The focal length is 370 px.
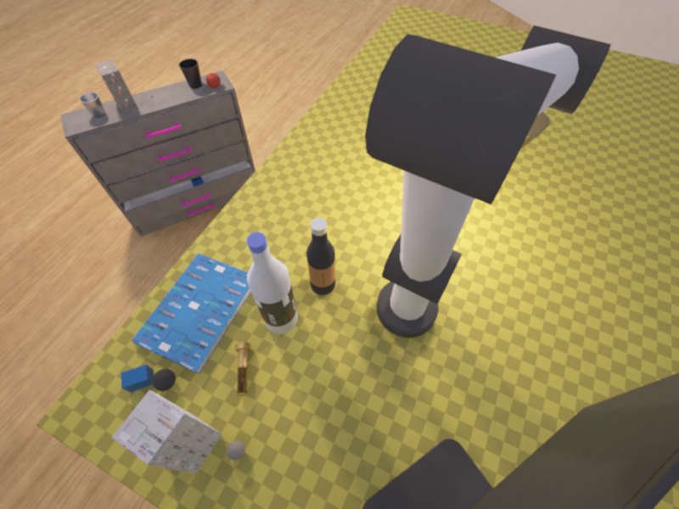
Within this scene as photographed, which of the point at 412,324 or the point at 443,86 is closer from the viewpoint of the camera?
the point at 443,86

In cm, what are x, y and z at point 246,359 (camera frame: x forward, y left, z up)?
(76.0, 19.1, -21.6)

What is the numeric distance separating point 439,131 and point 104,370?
2.693 ft

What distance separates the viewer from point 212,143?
1779mm

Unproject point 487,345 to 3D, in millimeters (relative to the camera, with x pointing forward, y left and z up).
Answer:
(798, -320, -197)

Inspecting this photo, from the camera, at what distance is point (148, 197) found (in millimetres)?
1959

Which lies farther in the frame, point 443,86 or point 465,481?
point 465,481

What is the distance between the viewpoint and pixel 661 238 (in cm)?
95.7

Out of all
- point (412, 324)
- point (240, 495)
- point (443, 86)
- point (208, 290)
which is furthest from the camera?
point (208, 290)

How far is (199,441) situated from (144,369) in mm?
208

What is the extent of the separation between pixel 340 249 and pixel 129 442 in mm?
584

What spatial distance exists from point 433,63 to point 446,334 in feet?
2.144

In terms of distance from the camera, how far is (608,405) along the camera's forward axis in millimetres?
499

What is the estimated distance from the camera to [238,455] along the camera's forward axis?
659 mm

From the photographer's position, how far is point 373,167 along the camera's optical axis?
109.9 centimetres

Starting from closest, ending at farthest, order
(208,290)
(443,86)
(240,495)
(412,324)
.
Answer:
(443,86) < (240,495) < (412,324) < (208,290)

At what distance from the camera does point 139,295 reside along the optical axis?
1.809 m

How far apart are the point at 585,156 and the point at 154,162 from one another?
1709 millimetres

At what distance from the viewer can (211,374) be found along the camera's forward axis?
76.3 cm

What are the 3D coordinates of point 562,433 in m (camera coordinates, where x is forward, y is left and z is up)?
(0.538, -0.324, -0.260)

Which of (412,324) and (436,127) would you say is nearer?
(436,127)

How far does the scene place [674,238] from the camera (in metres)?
0.957

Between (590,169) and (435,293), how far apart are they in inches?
31.76
